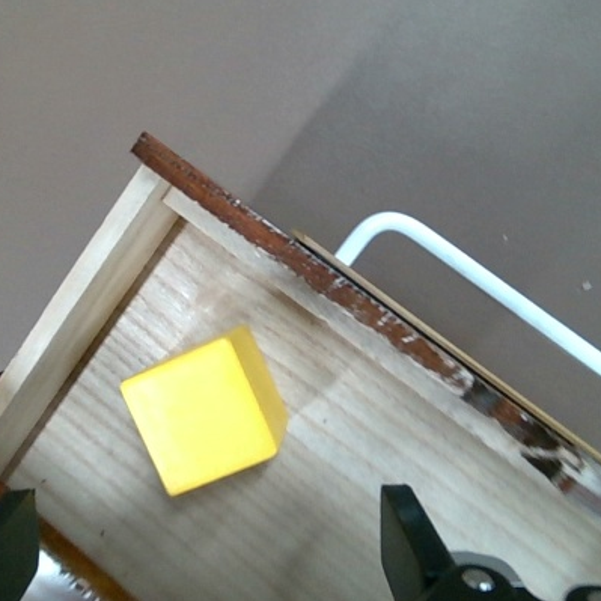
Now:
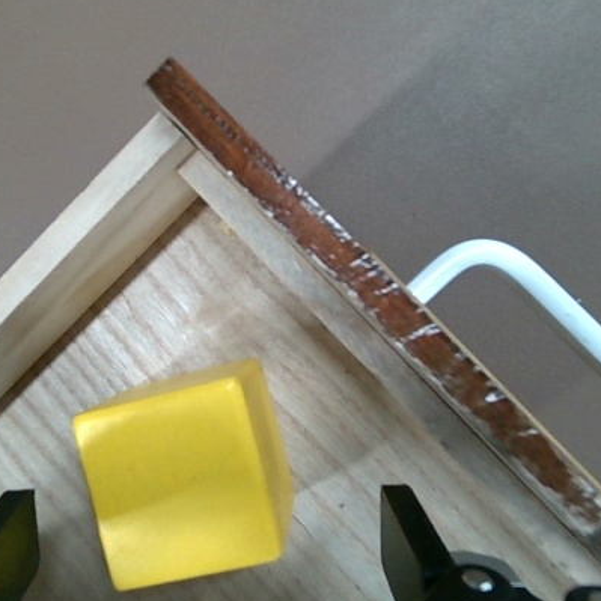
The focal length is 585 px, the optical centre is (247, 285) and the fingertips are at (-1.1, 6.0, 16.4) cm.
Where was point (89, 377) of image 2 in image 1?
[124, 359]
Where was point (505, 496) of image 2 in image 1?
[422, 387]
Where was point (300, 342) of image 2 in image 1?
[274, 306]
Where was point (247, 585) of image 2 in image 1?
[266, 491]
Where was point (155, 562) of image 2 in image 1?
[193, 473]
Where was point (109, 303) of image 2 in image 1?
[129, 302]
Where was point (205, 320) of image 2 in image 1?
[202, 302]
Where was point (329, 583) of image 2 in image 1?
[324, 478]
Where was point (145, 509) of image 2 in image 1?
[180, 441]
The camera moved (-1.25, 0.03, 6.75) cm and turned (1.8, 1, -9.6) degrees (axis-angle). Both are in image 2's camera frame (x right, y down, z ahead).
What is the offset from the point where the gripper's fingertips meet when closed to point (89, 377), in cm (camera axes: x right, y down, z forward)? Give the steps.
Same point in image 1: (124, 359)
Lens distortion: small
With the camera's turn undone = (124, 359) rotated by (-1.8, -1, 9.6) degrees = (101, 355)
Parallax in y = 355 - 377 = -22 px
Pixels from centre = 355 - 285 = 70 px
Depth = (focal length × move down - pixels from centre × move ahead) / parallax = (585 × 0.03 - 70 × 6.75) / (-22) = (17.55 - 472.5) / (-22) = -454.95 / (-22) = 20.7 cm
Right of the camera = (x - centre x) × depth / focal length = (89 - 247) × 20.7 / 585 = -5.6 cm
Down from the camera = (y - centre y) × depth / focal length = (377 - 285) × 20.7 / 585 = 3.3 cm
Offset = (right, down, depth) - fingertips = (-5.6, 3.3, 20.7) - (-1.1, 6.0, 16.4) = (-4.5, -2.7, 4.3) cm
If I closed now, would that point be between the fingertips? no
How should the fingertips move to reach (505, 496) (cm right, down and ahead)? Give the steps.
Same point in image 1: (422, 387)
Lens distortion: small
With the camera's turn undone = (422, 387) rotated by (-1.8, -1, 9.6) degrees = (391, 432)
Parallax in x = 391 - 505 = -114 px
Pixels from centre = 391 - 247 = 144 px
Depth = (focal length × move right - pixels from centre × move ahead) / parallax = (585 × (-1.25) - 144 × 6.75) / (-114) = (-731.25 - 972) / (-114) = -1703.25 / (-114) = 14.9 cm
Right of the camera = (x - centre x) × depth / focal length = (505 - 247) × 14.9 / 585 = 6.6 cm
Down from the camera = (y - centre y) × depth / focal length = (496 - 285) × 14.9 / 585 = 5.4 cm
Offset = (right, down, depth) - fingertips = (6.6, 5.4, 14.9) - (-1.1, 6.0, 16.4) = (7.7, -0.6, -1.5) cm
If I closed now, would that point be between the fingertips? no
